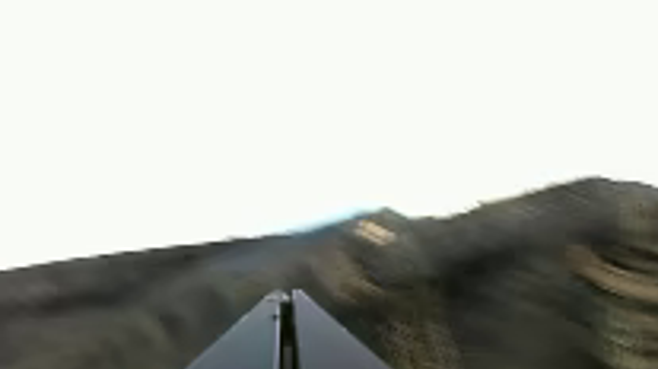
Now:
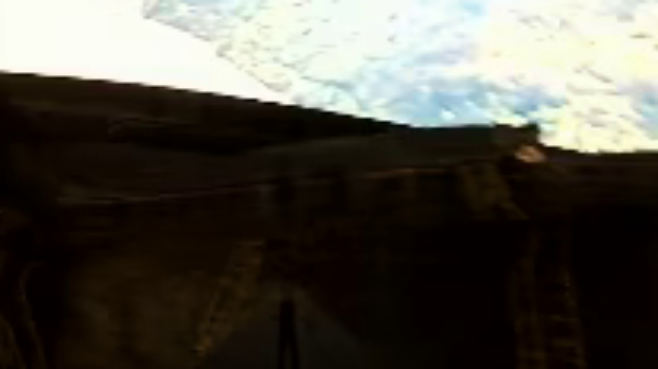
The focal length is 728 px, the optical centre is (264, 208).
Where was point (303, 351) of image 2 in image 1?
on the gripper
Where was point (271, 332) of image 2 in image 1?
on the gripper
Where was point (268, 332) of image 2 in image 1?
on the gripper
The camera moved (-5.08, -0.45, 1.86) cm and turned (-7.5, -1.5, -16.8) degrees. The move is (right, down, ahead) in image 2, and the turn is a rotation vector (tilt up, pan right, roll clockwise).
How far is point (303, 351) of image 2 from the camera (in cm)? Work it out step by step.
Match in image 1: it moves with the camera, so can't triangulate
Depth ≈ 13.4 cm
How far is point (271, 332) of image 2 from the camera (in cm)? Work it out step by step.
Match in image 1: it moves with the camera, so can't triangulate
Depth ≈ 14.0 cm
